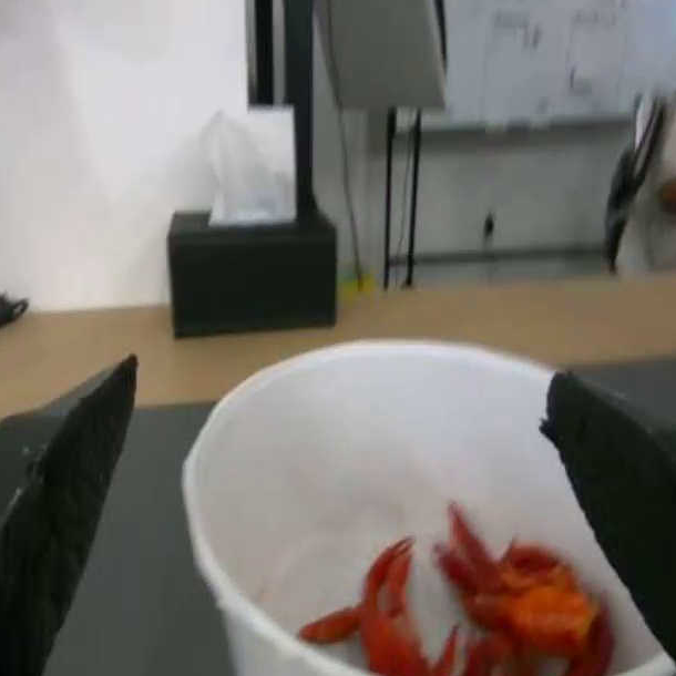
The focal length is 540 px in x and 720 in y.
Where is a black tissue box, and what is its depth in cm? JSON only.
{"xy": [242, 279], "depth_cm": 64.8}
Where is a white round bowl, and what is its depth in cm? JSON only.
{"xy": [338, 453], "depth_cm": 35.2}
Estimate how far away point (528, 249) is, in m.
3.19
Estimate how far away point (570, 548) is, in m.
0.28
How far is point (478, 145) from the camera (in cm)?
296.8
